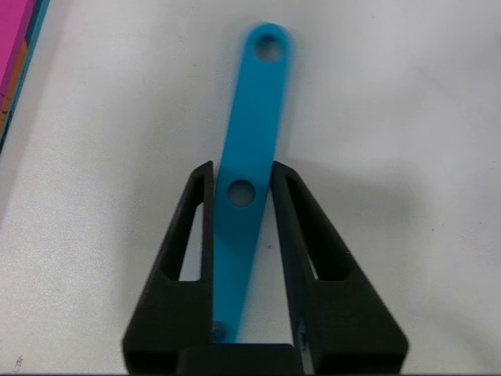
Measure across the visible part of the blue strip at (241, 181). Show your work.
Physical size ≈ 1.8 cm
Endpoints: (218, 177), (268, 187)
Size in pixels = √((268 - 218)² + (187 - 177)²) = 51 px
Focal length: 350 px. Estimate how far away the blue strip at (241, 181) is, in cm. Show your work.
Depth = focal length × physical size / size in pixels = 350 × 1.8 / 51 = 12.4 cm
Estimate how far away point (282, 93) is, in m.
0.120
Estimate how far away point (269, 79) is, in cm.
12.0
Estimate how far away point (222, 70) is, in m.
0.130
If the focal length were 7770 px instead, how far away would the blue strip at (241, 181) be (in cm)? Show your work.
Depth = focal length × physical size / size in pixels = 7770 × 1.8 / 51 = 274.2 cm
